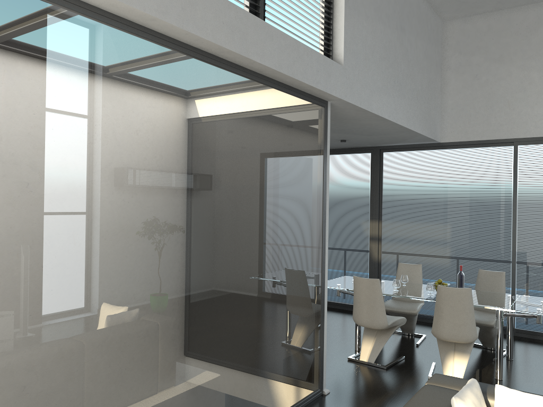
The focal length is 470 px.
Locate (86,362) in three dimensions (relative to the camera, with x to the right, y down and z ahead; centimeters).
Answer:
(-90, 78, 230)

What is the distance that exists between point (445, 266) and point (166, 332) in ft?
17.3

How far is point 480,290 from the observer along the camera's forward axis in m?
5.86

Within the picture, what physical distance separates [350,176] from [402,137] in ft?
4.80

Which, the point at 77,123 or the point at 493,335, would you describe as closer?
the point at 77,123

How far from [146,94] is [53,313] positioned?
48.2 inches

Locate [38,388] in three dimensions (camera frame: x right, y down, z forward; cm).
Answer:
(-104, 82, 210)

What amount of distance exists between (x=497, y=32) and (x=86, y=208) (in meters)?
6.38

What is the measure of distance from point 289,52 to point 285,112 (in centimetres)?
47

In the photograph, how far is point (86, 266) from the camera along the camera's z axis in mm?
2290

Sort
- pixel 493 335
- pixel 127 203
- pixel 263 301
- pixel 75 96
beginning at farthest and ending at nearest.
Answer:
pixel 493 335
pixel 263 301
pixel 127 203
pixel 75 96

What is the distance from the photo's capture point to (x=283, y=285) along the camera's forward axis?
3756 mm

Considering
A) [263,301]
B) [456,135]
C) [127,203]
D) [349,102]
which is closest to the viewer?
[127,203]

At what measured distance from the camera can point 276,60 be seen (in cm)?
336

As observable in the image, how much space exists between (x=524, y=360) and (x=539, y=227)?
1.85 metres

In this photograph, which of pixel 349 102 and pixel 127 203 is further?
pixel 349 102

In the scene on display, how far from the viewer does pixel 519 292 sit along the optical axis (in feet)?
21.0

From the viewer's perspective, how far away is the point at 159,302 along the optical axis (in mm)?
2679

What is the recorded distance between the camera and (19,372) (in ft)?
6.65

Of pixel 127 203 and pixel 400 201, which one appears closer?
pixel 127 203

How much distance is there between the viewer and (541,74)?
6.27 meters

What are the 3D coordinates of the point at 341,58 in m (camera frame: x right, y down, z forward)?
(0.63, -1.32, 4.26)

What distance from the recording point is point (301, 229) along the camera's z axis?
3.99 meters
